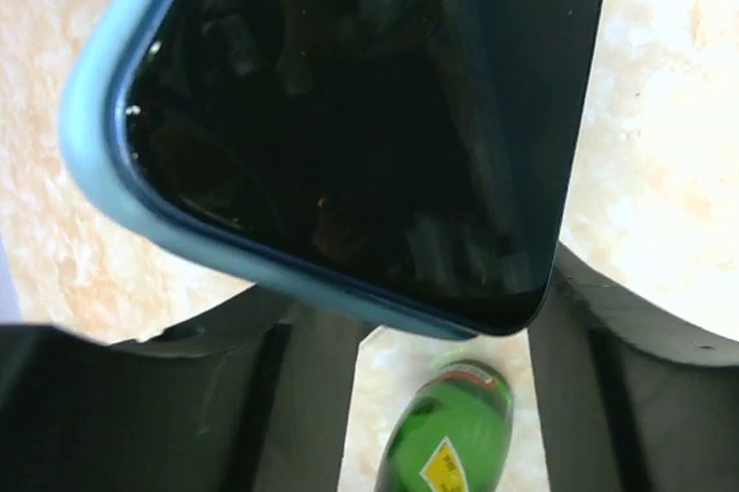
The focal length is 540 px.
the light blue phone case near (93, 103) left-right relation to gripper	left
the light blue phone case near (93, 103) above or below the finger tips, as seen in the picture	above
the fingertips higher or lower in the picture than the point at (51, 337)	higher
